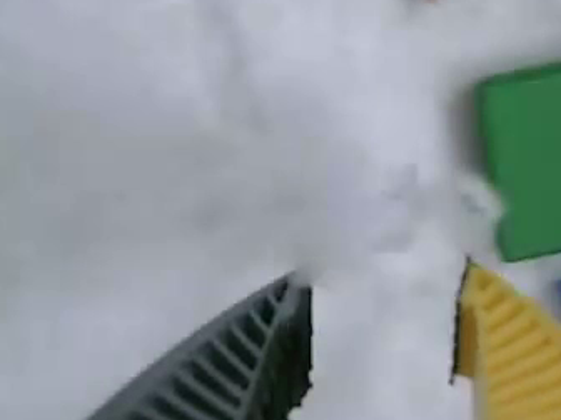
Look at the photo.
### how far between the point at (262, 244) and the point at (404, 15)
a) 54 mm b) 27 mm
a

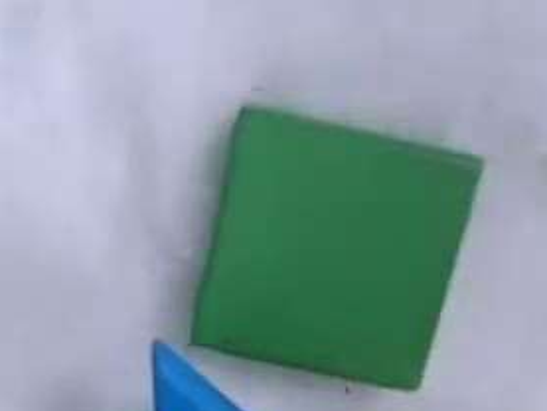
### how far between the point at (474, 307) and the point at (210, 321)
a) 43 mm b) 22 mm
a

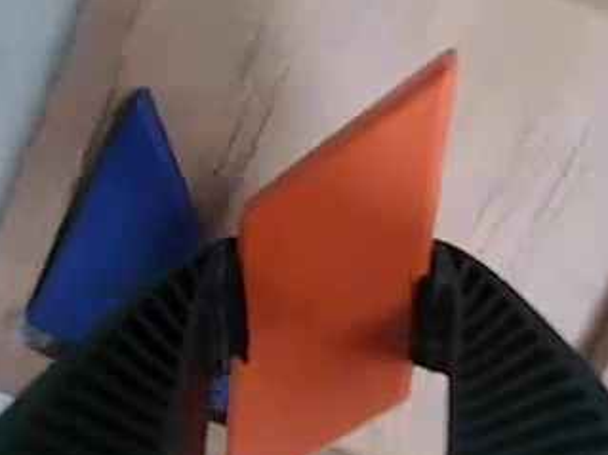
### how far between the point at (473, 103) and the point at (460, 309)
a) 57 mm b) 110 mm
a

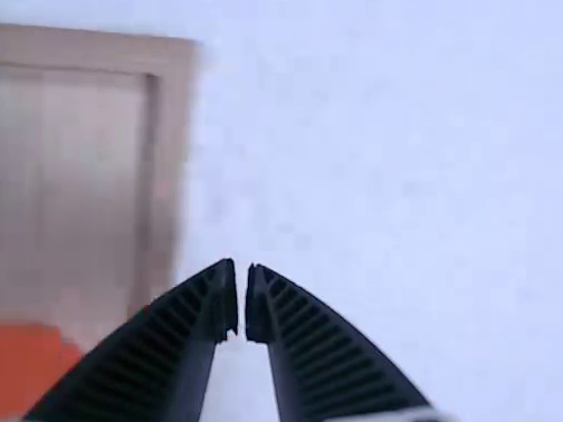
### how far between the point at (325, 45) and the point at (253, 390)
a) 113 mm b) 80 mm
a

